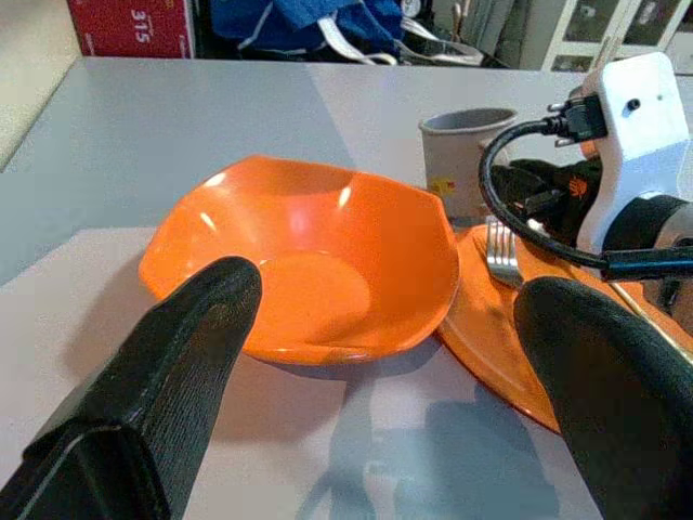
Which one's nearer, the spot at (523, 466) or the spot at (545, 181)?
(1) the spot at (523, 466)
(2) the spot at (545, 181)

1

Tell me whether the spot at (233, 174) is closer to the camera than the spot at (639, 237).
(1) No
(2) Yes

1

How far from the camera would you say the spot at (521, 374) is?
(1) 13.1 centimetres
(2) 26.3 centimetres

2

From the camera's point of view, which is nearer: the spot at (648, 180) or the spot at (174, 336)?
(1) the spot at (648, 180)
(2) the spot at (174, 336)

2

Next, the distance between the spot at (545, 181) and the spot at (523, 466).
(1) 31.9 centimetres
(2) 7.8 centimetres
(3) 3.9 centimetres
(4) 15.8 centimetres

4

